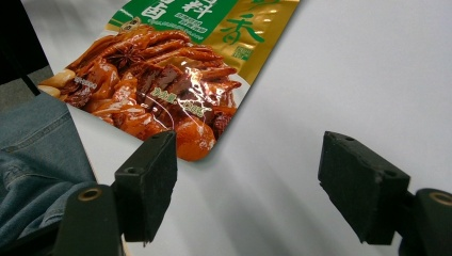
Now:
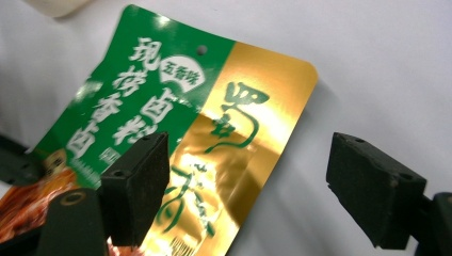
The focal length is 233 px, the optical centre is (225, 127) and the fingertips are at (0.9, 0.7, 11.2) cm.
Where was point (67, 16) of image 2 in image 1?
out of view
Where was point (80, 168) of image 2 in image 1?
[157, 23]
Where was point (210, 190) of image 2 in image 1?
[257, 23]
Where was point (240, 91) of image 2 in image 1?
out of view
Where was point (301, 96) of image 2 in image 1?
out of view
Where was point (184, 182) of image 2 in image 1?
[238, 24]
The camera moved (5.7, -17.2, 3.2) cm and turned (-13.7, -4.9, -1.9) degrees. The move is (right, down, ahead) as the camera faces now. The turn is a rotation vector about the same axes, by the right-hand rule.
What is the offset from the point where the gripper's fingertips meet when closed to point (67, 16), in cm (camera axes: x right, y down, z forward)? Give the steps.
Same point in image 1: out of view, so can't triangulate
Depth ≈ 22.9 cm
Right of the camera ≈ -15.7 cm
Down from the camera ≈ -11.1 cm
Offset = (right, down, depth) - fingertips = (-15.7, -11.1, 22.9) - (0.9, 0.7, 11.2) = (-16.6, -11.8, 11.7) cm
Is that point where the fingertips would close? no
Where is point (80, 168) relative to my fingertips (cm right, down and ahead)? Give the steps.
Same point in image 1: (157, 23)
Lens distortion: small
Corrected for the turn = (157, 23) rotated by (13.7, 4.9, 1.9) degrees = (174, -52)
Shift in y = -52 - 168 = -220 px
Pixels from centre = -52 - 127 = -179 px
Depth = (focal length * move down - pixels from centre * move ahead) / shift = (233 * (-17.2) - (-179) * 3.2) / (-220) = (-4007.6 - (-572.8)) / (-220) = -3434.8 / (-220) = 15.6 cm
Right of the camera = (x - centre x) * depth / focal length = (80 - 225) * 15.6 / 233 = -9.7 cm
Down from the camera = (y - centre y) * depth / focal length = (168 - 127) * 15.6 / 233 = 2.7 cm
Offset = (right, down, depth) - fingertips = (-9.7, 2.7, 15.6) - (0.9, 0.7, 11.2) = (-10.6, 2.0, 4.4) cm
Is that point where the fingertips would close? no
